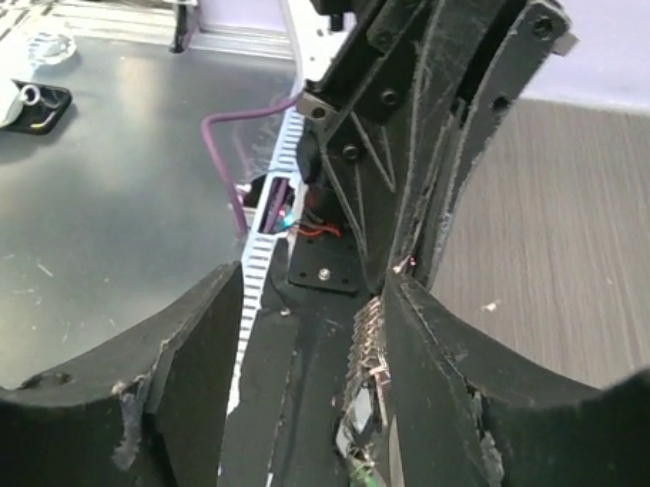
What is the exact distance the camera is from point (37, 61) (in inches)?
28.16

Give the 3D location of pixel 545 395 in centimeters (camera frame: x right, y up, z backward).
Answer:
(2.6, -1.8, -6.8)

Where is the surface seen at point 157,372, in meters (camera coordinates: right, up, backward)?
(-0.024, -0.018, -0.081)

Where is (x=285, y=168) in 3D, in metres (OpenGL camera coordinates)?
(-0.043, 0.083, -0.616)

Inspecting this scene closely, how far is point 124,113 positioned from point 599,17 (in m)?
0.593

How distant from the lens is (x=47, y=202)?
576 mm

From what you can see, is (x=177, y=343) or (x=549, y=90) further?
(x=549, y=90)

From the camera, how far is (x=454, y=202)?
0.201m

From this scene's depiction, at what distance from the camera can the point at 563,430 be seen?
1.86 inches

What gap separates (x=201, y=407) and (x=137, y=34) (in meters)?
0.772

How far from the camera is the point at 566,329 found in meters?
0.513

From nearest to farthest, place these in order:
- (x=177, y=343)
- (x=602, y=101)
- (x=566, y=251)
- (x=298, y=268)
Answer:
(x=177, y=343)
(x=298, y=268)
(x=566, y=251)
(x=602, y=101)

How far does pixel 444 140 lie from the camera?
201mm

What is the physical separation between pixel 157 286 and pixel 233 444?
0.542 feet

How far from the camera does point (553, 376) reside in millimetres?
79

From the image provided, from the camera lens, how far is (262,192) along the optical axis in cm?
59.6

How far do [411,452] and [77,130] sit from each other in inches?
25.14

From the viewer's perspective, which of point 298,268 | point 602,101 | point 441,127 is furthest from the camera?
point 602,101

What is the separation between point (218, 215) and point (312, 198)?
0.104 metres

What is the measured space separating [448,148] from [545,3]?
2.44 inches

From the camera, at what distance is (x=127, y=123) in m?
0.653

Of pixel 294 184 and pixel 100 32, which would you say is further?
pixel 100 32

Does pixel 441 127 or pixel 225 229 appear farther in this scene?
pixel 225 229
